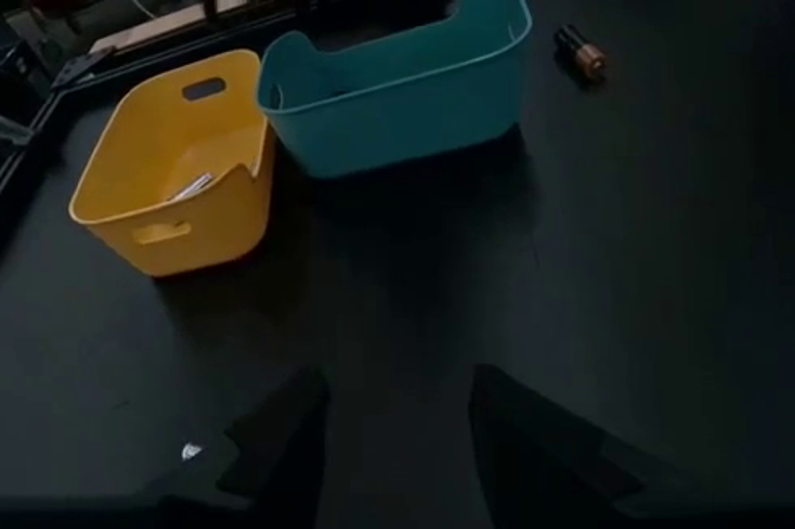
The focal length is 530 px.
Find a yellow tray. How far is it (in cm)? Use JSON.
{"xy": [187, 135], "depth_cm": 39.2}
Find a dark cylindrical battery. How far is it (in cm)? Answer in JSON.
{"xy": [576, 47], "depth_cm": 32.3}
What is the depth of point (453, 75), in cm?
26.7
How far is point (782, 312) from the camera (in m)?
0.198
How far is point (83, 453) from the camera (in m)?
0.260
